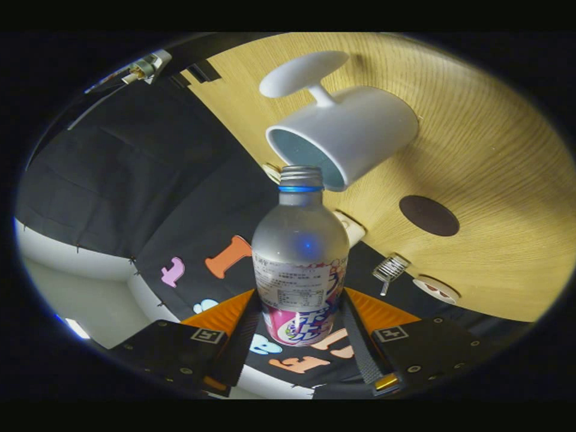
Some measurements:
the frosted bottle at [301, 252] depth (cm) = 10.0
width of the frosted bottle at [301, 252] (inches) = 2.3
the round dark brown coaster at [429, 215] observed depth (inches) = 7.5
